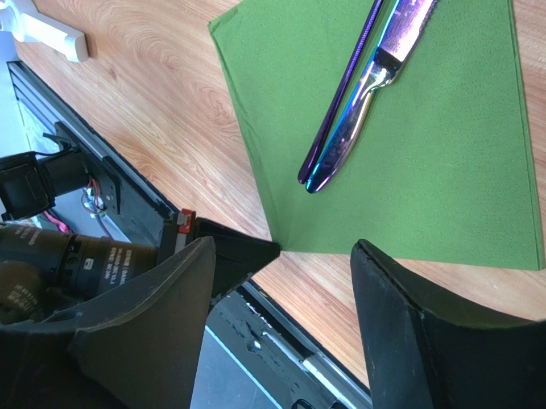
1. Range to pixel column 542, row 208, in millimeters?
About 180 mm.
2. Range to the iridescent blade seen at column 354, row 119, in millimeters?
About 229 mm.
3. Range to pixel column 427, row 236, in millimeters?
About 231 mm.
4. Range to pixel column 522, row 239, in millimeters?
About 192 mm.
